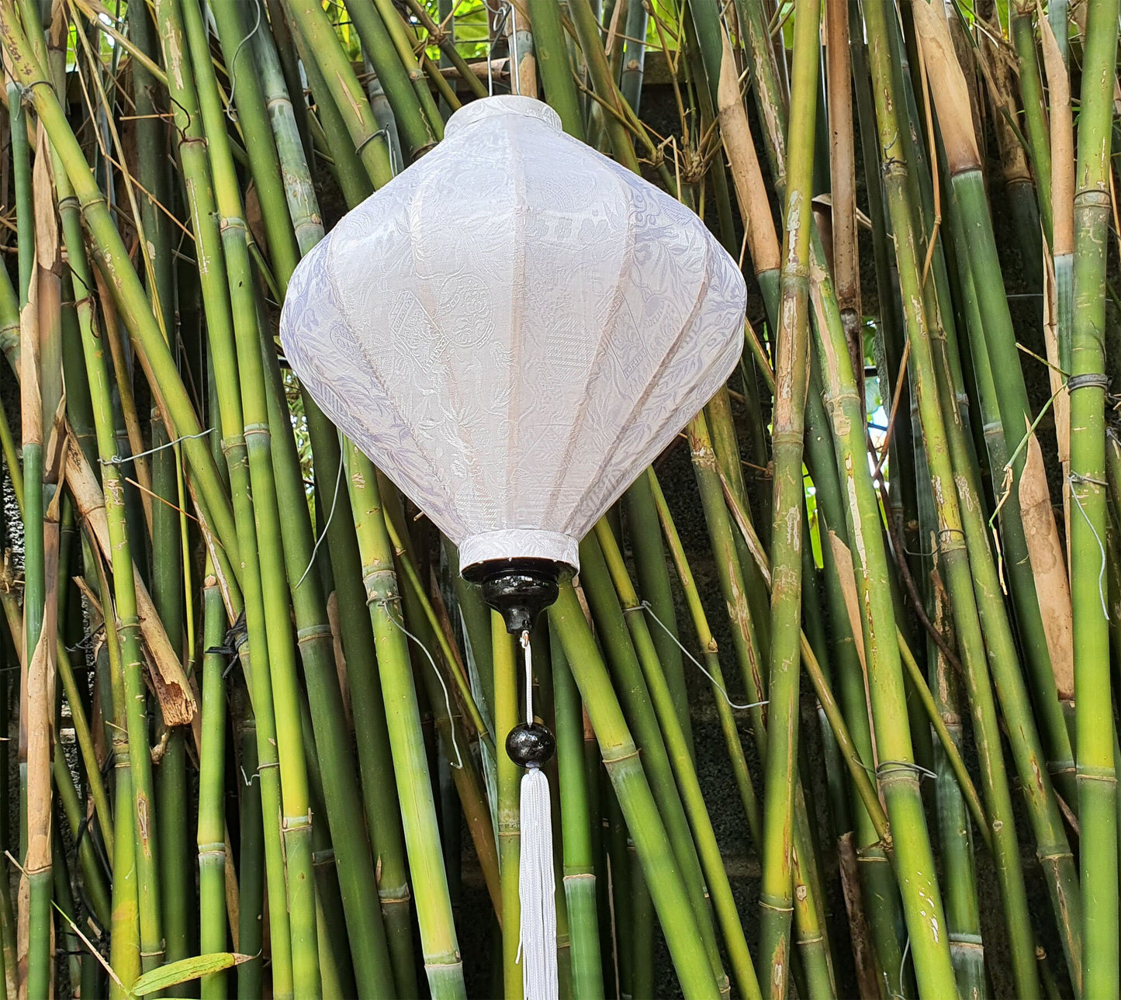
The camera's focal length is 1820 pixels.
Q1. camera to the lantern top cap distance pls
Round it. Answer in a sentence.
A1. From the lens, the lantern top cap is about 137 centimeters away.

Q2. camera to the thin wire at 437,676 distance pls
Round it. Answer in a sentence.
A2. From the lens, the thin wire at 437,676 is about 159 centimeters away.

Q3. camera to the green bamboo stalk at 343,576 distance pls
Round it. Answer in a sentence.
A3. From the lens, the green bamboo stalk at 343,576 is about 159 centimeters away.

Q4. camera to the white silk lantern at 516,329 distance pls
Round it. Answer in a sentence.
A4. From the lens, the white silk lantern at 516,329 is about 125 centimeters away.

Q5. Is the white silk lantern at 516,329 more than 20 centimeters wide, edge to edge?
A5. yes

Q6. What would a ruler say the lantern top cap is, lengthwise? Round it. Answer in a sentence.
A6. The estimate for the length of the lantern top cap is 8 centimeters.

